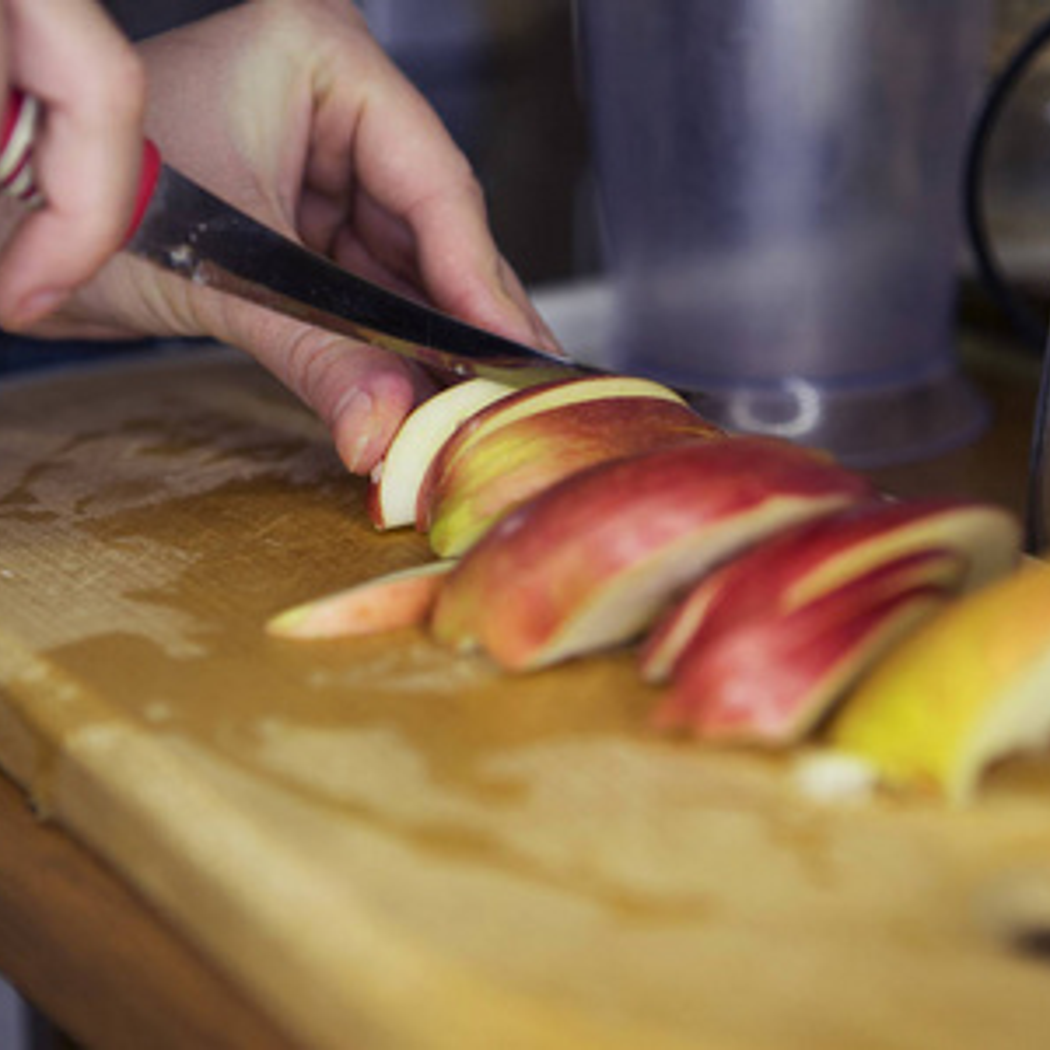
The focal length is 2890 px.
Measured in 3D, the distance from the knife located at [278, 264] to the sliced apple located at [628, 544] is 107 millimeters.
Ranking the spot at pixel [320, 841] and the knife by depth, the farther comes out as the knife.
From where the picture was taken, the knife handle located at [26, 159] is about 503 millimeters away.
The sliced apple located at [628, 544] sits 490 millimeters from the camera.
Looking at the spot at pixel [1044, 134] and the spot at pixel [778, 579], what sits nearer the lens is the spot at pixel [778, 579].
